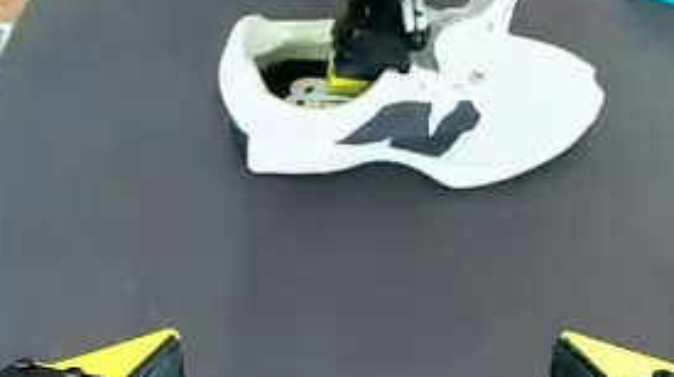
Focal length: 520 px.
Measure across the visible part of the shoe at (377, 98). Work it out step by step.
Physical size ≈ 24.6 cm
Edge pixels: (244, 135), (559, 49)
Apparent size = √((559 − 244)² + (135 − 49)²) = 327 px
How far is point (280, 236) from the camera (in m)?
0.38
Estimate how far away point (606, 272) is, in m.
0.37
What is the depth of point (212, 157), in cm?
40.2
